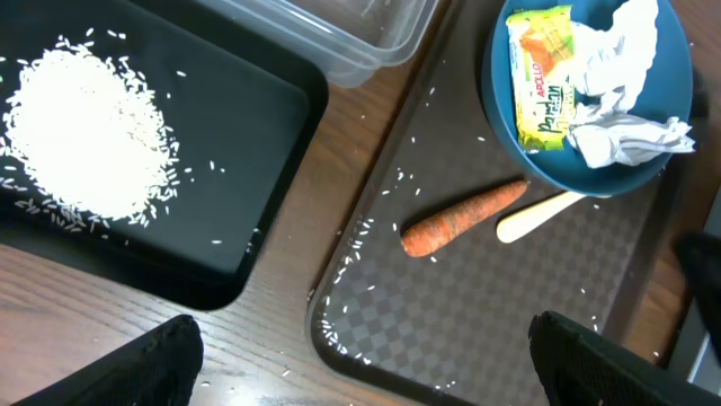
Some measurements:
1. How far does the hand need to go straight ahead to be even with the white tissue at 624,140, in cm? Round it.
In the pointing direction, the distance still to close between the jaws and the white tissue at 624,140 is 24 cm.
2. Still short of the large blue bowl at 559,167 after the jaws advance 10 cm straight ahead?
yes
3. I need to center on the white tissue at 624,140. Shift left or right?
To center on the white tissue at 624,140, the arm must translate right.
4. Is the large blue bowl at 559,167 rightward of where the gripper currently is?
yes
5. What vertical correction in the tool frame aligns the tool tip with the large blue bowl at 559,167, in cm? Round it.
For the arm to point straight at the large blue bowl at 559,167, its up/down shift in the tool frame is 4 cm down.
